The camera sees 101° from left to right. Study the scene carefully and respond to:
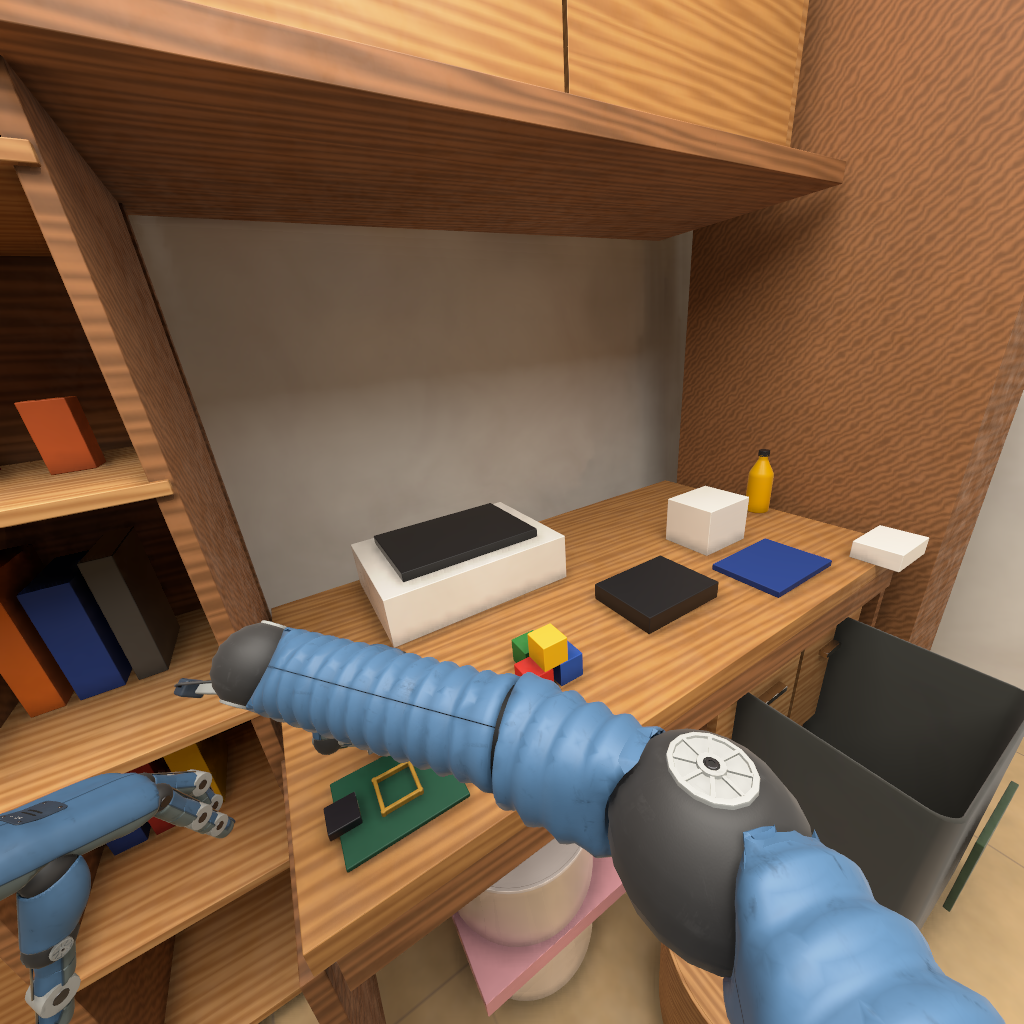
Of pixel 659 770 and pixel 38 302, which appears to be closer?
pixel 659 770

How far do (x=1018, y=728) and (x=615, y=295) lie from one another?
1.776 meters

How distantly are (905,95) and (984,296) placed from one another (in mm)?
533

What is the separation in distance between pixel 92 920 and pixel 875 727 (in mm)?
1956

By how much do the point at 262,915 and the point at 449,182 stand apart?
74.33 inches

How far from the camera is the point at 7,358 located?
31.81 inches

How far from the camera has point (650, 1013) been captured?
0.946m

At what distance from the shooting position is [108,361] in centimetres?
54.1

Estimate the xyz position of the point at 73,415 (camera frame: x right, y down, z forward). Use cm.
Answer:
(-73.2, -16.1, 69.6)

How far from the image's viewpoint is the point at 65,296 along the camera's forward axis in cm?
82.4

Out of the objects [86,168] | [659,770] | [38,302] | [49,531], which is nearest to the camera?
[659,770]

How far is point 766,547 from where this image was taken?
1.210 m

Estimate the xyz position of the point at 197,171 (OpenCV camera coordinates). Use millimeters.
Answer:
(-548, -594, 727)

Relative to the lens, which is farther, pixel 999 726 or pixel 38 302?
pixel 999 726

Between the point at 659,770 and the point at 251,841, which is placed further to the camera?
the point at 251,841

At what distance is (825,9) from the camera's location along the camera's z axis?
1.103m

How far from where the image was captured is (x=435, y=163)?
780mm

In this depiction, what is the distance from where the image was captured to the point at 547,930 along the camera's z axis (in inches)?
34.66

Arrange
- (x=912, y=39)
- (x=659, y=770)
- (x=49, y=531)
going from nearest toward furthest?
(x=659, y=770) → (x=49, y=531) → (x=912, y=39)

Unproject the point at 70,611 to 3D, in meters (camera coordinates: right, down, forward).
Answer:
(-0.807, 0.182, 0.763)

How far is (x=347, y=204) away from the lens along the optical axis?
946 mm

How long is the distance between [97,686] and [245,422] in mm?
744

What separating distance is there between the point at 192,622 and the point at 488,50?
133.6cm
